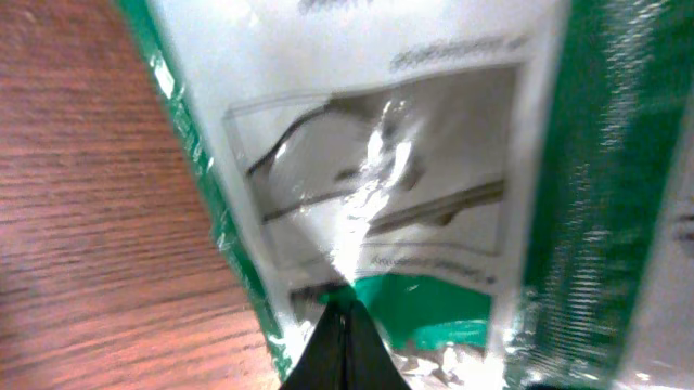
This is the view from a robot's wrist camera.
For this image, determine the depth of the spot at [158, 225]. 0.072 m.
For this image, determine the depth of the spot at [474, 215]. 0.091 m.
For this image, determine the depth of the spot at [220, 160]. 0.069 m.
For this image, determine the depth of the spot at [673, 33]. 0.078 m.
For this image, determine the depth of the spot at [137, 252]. 0.072 m.
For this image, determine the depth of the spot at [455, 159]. 0.083 m.
